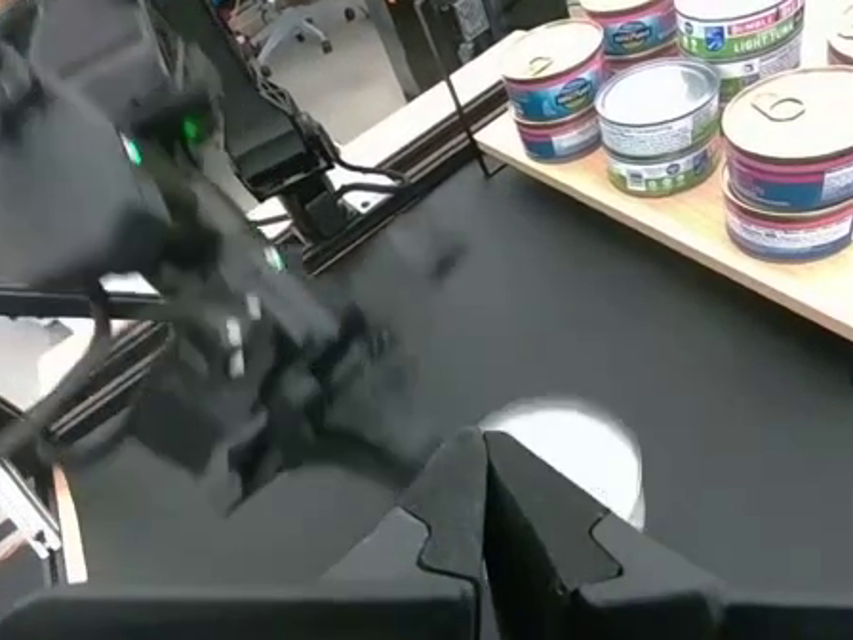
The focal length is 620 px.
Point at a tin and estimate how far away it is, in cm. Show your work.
Location: (659, 111)
Edges: (651, 62), (668, 154)
Size in the image = √((668 - 651)² + (154 - 62)²) = 94 px
True size ≈ 6.8 cm
Depth = focal length × true size / size in the image = 620 × 6.8 / 94 = 44.9 cm
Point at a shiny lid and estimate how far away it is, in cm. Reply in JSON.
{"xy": [815, 111], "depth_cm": 34.5}
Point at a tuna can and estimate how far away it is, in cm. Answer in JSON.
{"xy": [802, 151], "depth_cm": 32.9}
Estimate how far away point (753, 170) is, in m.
0.350
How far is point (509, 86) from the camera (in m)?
0.499
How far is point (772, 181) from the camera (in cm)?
34.6
